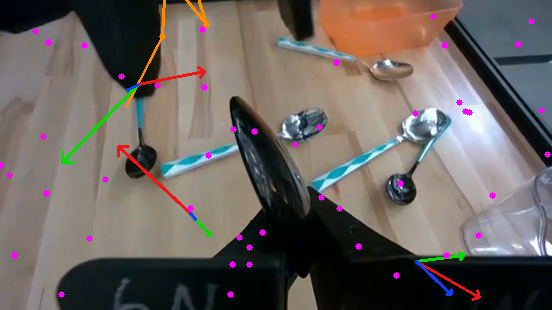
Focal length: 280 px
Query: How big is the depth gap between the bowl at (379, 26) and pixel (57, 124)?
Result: 2.0 inches.
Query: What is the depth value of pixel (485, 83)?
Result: 16.5 inches.
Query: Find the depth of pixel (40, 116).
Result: 13.6 inches.
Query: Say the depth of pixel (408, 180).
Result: 12.6 inches.
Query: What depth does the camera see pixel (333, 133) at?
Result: 14.1 inches.
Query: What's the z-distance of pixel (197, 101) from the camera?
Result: 14.6 inches.
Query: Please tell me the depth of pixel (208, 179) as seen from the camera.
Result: 12.4 inches.
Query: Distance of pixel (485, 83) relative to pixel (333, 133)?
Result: 10.3 inches.
